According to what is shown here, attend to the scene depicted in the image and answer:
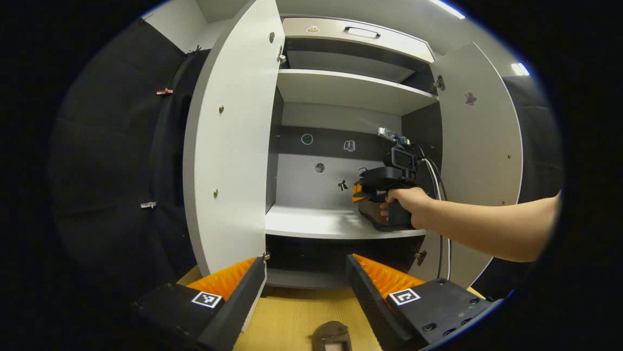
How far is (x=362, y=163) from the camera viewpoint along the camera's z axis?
67.0 centimetres

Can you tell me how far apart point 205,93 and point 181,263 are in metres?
1.15

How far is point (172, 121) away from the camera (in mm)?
676

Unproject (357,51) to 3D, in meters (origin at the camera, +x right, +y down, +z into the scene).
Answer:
(0.157, -0.453, 0.403)

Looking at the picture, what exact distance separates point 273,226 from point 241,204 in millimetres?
198

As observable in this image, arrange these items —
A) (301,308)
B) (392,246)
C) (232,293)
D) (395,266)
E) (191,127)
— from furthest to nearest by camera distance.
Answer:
(392,246), (395,266), (301,308), (191,127), (232,293)

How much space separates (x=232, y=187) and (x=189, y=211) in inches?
3.31

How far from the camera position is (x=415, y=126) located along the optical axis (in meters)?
0.53

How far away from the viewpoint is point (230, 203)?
0.662 ft

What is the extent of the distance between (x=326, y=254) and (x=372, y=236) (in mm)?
261

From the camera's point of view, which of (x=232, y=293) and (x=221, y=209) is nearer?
(x=232, y=293)

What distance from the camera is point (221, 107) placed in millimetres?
146

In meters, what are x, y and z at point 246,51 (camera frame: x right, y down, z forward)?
(-0.083, -0.189, 0.162)

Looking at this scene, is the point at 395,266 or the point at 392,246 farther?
the point at 392,246

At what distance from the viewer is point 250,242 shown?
0.29 m

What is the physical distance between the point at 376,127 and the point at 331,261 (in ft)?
2.01

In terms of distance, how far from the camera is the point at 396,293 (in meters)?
0.07

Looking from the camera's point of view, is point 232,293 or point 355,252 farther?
point 355,252

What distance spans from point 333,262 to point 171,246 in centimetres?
90.4

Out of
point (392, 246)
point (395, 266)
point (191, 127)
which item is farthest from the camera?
point (392, 246)

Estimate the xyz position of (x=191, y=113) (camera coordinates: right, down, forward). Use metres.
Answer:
(-0.103, -0.061, 0.114)

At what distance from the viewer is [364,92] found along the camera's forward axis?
0.46 meters

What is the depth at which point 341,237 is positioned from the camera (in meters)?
0.40
